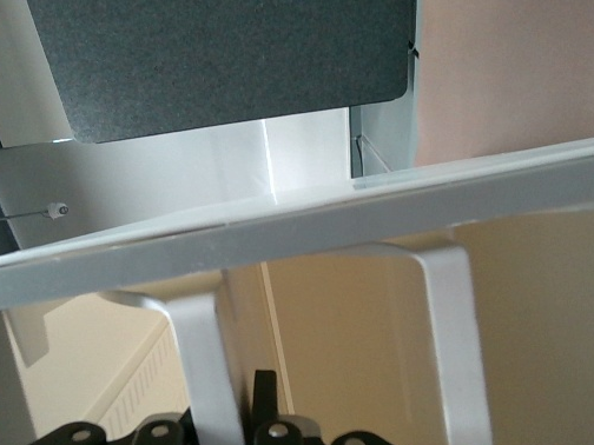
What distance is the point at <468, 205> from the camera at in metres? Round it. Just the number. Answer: 0.11
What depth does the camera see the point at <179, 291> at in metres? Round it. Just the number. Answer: 0.11
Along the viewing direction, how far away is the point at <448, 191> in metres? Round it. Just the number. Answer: 0.11
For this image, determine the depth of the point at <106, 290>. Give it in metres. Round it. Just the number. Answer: 0.11
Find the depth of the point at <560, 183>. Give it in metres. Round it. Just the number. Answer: 0.12
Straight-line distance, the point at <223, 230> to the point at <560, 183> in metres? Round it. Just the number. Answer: 0.08
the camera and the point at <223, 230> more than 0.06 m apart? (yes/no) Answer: yes
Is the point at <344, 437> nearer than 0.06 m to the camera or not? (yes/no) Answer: no
